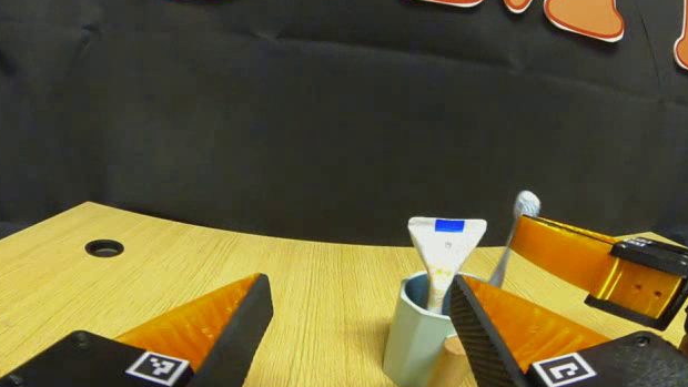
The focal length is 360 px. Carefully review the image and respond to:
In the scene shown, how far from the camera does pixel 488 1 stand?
39.8 centimetres

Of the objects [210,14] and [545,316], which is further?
[210,14]

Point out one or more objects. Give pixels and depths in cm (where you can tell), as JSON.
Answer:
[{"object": "toothbrush", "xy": [528, 204]}, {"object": "white toothpaste tube", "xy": [444, 253]}, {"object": "pale green cup", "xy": [411, 343]}, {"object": "wooden desktop", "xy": [90, 308], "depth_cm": 31.6}]

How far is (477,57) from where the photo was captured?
1.424 feet

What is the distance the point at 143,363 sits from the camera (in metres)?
0.074

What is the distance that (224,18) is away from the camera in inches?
16.79

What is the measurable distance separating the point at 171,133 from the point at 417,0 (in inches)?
16.76

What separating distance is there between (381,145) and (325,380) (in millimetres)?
350

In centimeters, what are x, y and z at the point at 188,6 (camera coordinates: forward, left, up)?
(42.0, 23.9, 30.3)

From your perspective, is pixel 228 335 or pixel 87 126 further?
pixel 87 126

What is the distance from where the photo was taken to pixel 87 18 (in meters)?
0.426

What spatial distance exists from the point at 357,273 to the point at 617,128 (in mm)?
498

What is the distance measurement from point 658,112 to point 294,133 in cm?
63.9

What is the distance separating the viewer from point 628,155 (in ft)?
1.551

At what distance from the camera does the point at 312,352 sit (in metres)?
0.324

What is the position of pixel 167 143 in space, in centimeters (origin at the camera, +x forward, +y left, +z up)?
(49.9, 27.6, 7.7)

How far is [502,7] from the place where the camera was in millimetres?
400

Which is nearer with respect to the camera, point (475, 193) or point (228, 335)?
point (228, 335)
